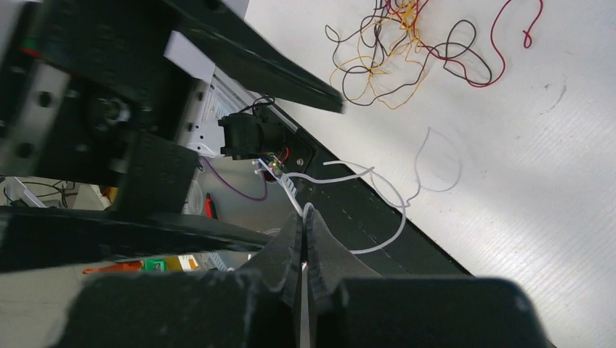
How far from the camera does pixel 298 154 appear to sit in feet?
2.024

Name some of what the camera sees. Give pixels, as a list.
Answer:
- white cable (401,205)

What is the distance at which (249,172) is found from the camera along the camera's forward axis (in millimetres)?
745

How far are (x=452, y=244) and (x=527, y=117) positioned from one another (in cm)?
18.5

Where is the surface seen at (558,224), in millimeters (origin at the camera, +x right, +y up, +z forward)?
(280, -57, 342)

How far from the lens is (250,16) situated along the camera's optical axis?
69.4 centimetres

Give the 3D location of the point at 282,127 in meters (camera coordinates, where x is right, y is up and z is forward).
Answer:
(-0.050, 0.095, 0.641)

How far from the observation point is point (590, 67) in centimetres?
31.4

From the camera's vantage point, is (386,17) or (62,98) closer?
(62,98)

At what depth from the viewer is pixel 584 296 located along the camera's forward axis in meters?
0.332

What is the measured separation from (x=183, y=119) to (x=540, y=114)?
37.5 cm

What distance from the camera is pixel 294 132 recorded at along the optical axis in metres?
0.622

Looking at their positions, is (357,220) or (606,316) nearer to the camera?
(606,316)

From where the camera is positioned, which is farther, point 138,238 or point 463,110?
point 463,110

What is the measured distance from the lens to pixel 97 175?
14.7cm

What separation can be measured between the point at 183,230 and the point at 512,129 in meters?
0.383

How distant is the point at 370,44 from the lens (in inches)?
19.09

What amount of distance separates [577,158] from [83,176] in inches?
17.03
